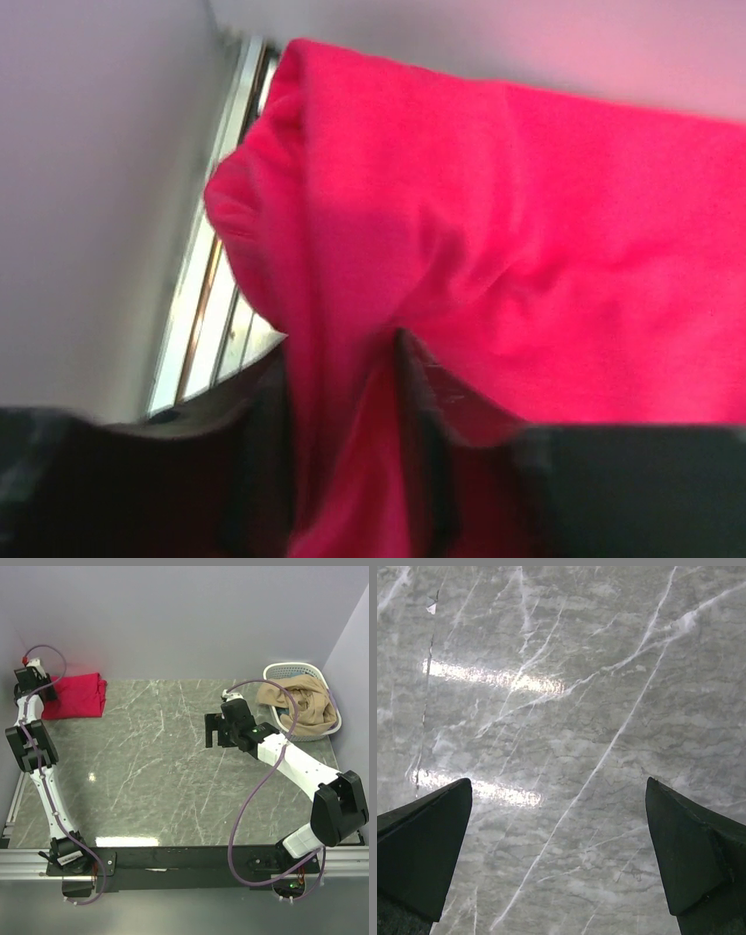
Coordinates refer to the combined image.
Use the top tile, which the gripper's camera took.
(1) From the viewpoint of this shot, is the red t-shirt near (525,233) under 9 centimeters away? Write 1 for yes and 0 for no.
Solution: 0
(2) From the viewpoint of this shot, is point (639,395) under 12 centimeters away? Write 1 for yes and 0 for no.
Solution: 0
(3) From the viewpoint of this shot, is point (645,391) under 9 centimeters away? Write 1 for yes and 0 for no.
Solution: 0
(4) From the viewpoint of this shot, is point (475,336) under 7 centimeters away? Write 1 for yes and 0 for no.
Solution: 0
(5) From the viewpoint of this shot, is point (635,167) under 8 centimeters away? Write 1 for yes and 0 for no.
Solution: 0
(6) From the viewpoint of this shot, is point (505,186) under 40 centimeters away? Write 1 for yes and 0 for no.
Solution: 1
